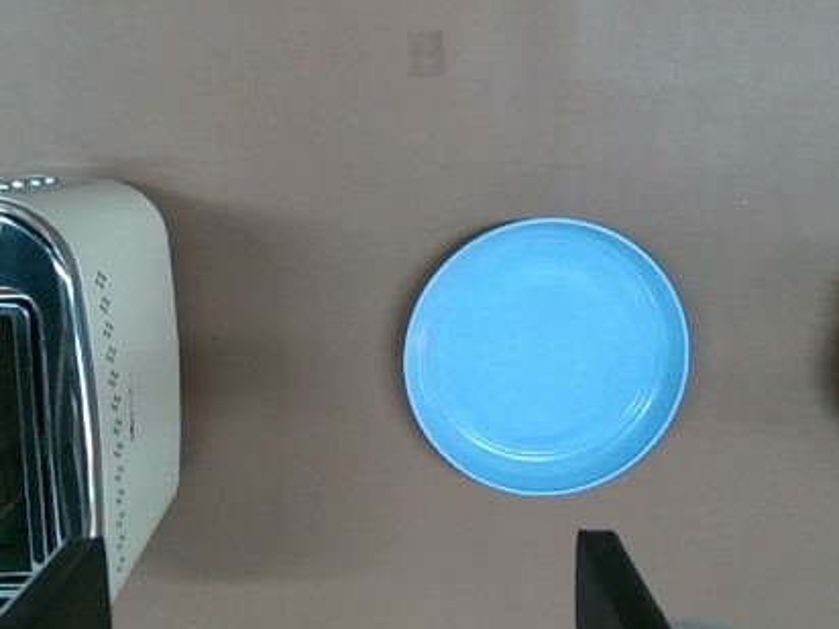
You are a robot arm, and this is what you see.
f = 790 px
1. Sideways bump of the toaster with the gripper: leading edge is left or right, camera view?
left
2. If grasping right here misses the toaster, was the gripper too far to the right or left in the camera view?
right
